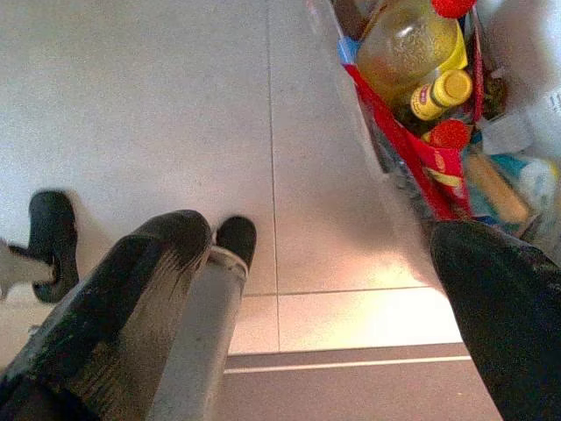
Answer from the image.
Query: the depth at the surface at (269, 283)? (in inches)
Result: 25.5
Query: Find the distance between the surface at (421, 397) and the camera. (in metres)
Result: 0.660
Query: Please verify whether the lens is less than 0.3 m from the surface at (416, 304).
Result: No.
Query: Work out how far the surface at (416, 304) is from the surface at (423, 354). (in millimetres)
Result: 96
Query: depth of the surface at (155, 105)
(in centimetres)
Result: 61.7
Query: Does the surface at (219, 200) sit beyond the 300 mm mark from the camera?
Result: Yes.
